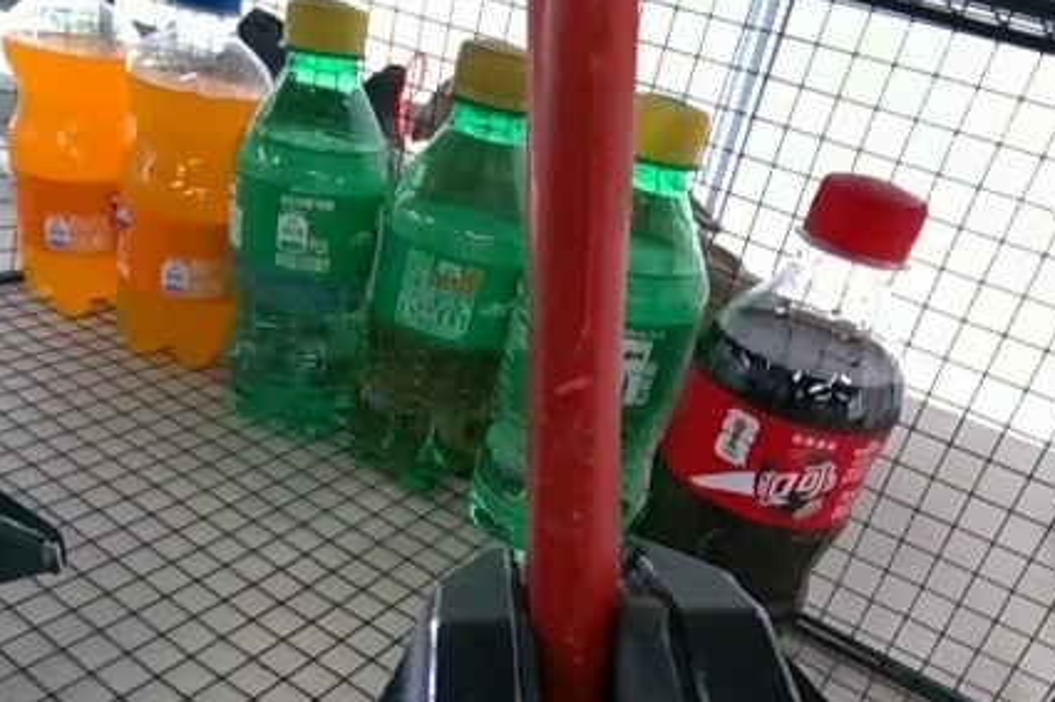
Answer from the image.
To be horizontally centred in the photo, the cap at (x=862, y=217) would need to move left.
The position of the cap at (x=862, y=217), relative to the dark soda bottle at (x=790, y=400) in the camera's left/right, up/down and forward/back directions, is 15 mm right, 48 mm up and 12 mm back.
